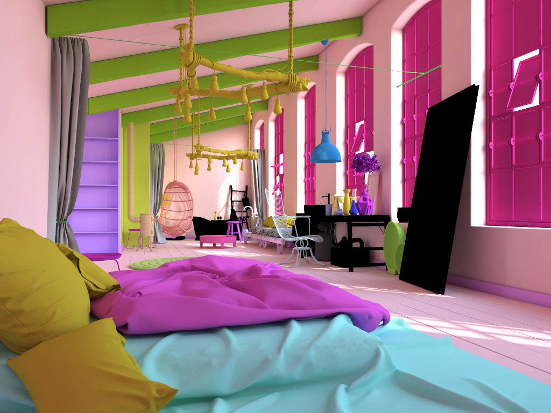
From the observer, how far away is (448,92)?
5740 mm

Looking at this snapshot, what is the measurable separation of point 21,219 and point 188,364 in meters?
2.41

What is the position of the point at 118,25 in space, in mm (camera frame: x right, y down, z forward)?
(-1657, -1977, 5042)

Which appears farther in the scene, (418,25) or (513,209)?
(418,25)

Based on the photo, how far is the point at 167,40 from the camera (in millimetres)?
6711

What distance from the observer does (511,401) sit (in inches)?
82.2

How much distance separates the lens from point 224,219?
1568 cm

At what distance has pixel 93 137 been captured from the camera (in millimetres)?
9461

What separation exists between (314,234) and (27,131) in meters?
5.88

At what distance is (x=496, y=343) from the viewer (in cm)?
310

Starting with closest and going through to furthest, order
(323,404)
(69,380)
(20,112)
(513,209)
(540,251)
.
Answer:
(69,380), (323,404), (20,112), (540,251), (513,209)

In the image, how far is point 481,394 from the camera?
88.0 inches

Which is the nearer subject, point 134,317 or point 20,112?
point 134,317

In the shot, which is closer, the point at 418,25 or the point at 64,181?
the point at 64,181

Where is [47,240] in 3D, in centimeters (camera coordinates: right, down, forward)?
(-124, 16, 260)

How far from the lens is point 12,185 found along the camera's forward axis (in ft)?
11.7

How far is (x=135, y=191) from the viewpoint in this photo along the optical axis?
11.8 m

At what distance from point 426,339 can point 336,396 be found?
1.17 meters

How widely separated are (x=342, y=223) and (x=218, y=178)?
25.1 feet

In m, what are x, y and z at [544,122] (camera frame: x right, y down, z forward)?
(2.62, -0.87, 4.65)

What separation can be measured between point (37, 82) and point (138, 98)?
4.57 meters

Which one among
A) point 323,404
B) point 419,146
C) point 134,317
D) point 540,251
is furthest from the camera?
point 419,146

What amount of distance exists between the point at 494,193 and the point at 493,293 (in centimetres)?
112
